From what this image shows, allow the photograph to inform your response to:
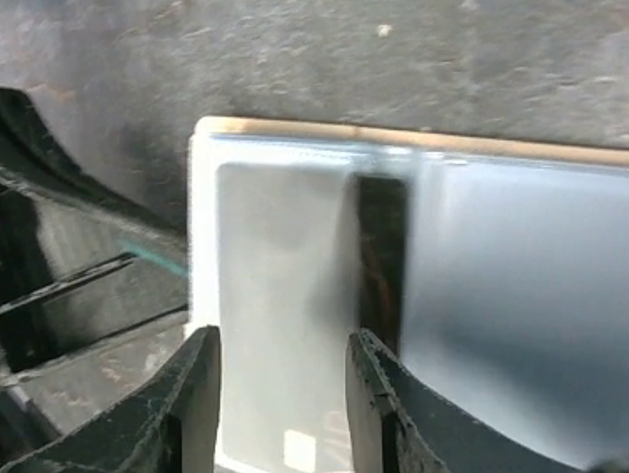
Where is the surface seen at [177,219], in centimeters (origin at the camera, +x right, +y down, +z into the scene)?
(-4.9, -0.6, 23.2)

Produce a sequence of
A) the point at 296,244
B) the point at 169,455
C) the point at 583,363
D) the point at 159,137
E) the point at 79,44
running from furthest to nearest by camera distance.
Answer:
1. the point at 79,44
2. the point at 159,137
3. the point at 296,244
4. the point at 583,363
5. the point at 169,455

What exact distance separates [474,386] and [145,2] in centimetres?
17.1

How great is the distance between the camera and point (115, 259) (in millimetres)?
199

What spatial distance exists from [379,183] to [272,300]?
0.044 m

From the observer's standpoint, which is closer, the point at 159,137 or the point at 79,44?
the point at 159,137

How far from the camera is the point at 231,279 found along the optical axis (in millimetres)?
178

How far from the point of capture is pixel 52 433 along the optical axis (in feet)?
1.165

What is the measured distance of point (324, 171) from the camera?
0.516 ft

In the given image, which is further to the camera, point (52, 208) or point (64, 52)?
point (64, 52)

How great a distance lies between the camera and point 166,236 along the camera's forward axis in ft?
0.644

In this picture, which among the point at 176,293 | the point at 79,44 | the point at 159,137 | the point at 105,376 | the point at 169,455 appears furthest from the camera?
the point at 105,376

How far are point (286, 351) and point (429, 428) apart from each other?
8.6 cm

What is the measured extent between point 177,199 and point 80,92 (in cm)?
8.1

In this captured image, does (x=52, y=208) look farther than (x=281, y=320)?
Yes

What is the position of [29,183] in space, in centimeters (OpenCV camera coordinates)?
(-8.8, -1.6, 19.8)

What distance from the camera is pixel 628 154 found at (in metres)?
0.121

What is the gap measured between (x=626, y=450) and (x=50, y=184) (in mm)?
173

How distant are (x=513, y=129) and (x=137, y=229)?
0.374 ft

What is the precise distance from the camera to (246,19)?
192 mm

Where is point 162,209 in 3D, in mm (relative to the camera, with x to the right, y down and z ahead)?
(-56, -10, 239)

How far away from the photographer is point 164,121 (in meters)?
0.230

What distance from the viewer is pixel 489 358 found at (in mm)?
142
